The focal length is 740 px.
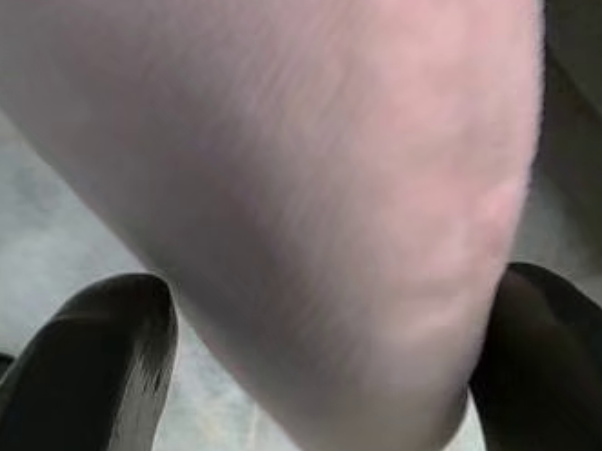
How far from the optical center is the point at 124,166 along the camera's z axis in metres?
0.071

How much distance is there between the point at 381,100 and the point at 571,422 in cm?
3.5

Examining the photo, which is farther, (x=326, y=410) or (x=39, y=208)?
(x=39, y=208)

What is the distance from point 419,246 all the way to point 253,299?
18mm

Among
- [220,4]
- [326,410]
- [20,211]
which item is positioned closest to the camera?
[220,4]

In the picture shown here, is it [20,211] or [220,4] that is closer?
[220,4]

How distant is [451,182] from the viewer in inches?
2.84

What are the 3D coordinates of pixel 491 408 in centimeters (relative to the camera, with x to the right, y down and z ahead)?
(2.1, 2.0, 8.3)

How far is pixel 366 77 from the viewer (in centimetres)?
6.3

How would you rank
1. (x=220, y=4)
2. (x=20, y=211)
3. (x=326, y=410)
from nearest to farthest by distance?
(x=220, y=4)
(x=326, y=410)
(x=20, y=211)

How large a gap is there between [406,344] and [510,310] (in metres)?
0.012

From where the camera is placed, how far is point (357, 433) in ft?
0.288

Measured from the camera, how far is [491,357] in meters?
0.082

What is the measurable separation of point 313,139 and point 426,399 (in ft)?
0.117

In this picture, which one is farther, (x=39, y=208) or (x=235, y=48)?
(x=39, y=208)

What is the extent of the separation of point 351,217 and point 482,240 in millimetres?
17

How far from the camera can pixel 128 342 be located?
6.7cm

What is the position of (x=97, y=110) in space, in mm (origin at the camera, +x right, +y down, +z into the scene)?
(-19, -11, 67)

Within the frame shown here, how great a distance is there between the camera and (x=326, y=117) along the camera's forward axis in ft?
0.209

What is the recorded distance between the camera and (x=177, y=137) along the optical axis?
2.59 inches

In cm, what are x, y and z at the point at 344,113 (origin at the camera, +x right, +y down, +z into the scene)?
(0.4, -1.0, 6.4)

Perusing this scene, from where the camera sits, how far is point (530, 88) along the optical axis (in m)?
0.078
